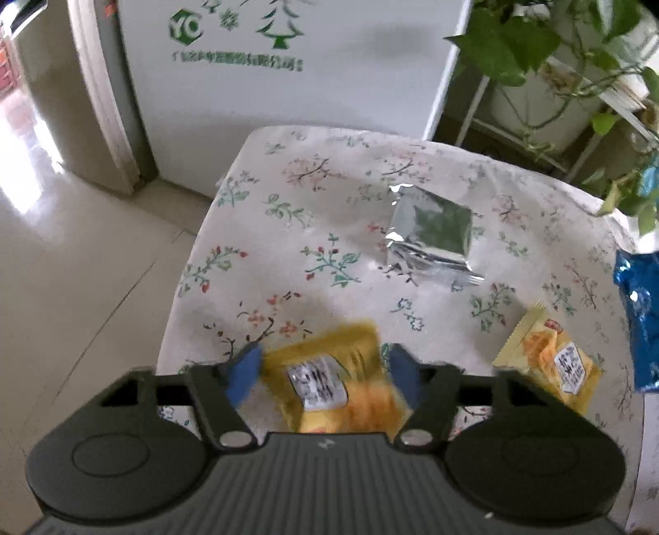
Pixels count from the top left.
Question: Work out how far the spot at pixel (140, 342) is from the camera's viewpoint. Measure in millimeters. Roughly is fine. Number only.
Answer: 421

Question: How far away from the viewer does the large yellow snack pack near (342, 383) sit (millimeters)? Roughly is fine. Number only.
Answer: 128

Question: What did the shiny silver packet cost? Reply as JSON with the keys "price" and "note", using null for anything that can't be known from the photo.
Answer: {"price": null, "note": "The photo does not show what the packet cost."}

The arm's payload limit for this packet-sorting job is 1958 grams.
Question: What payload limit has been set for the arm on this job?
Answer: The arm's payload limit is 1958 grams.

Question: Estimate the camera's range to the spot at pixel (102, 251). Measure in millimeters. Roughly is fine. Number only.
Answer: 503

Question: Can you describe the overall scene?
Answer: A dark gripper with blue fingertips reaches over a surface covered by a pale floral cloth. Several shiny packets lie on the cloth or near its edge. Behind it are a white panel with green printing, a leafy plant and a tiled floor.

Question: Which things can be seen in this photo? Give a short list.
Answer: Gripper, yellow packs, silver packet, blue foil bag, floral cloth, leafy plant

